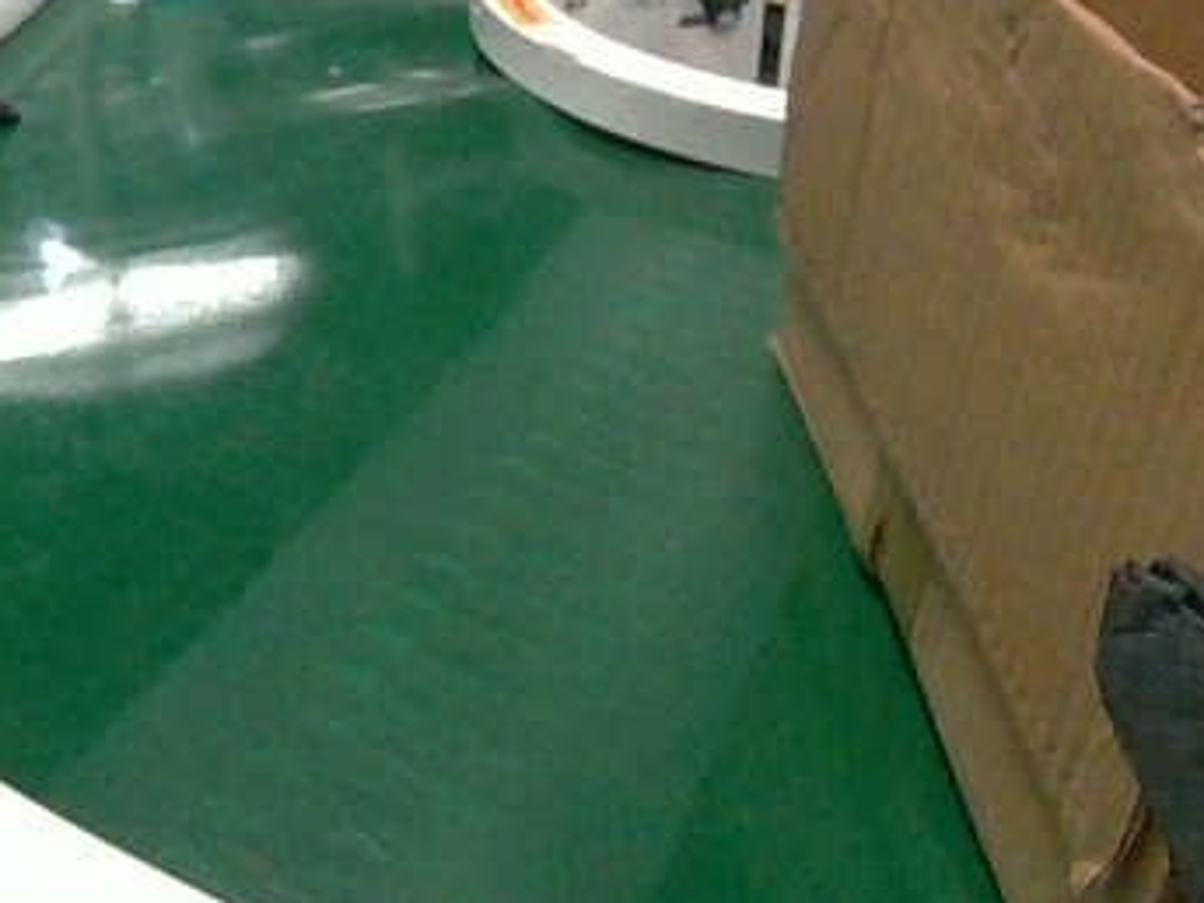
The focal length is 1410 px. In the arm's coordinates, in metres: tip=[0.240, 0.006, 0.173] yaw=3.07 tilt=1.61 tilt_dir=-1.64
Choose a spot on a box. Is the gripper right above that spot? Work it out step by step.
Box: at (1086, 239)
Where the gripper would land: below the picture
Error right in the picture ~ 0.130 m
Error up in the picture ~ 0.186 m
Picture right, in the arm's axes = (cos(yaw), sin(yaw)) = (cos(3.07), sin(3.07)) = (-0.997, 0.072)
Picture up, in the arm's axes = (-sin(yaw), cos(yaw)) = (-0.072, -0.997)
Move = error right * picture right + error up * picture up = 0.130 * (-0.997, 0.072) + 0.186 * (-0.072, -0.997) = (-0.143, -0.176) m
Target = tip + move = (0.240, 0.006) + (-0.143, -0.176) = (0.097, -0.170) m
Distance to move = sqrt((-0.143)**2 + (-0.176)**2) = 0.227 m
Lined up (within 0.02 m)? 0.227 >= 0.02, so no
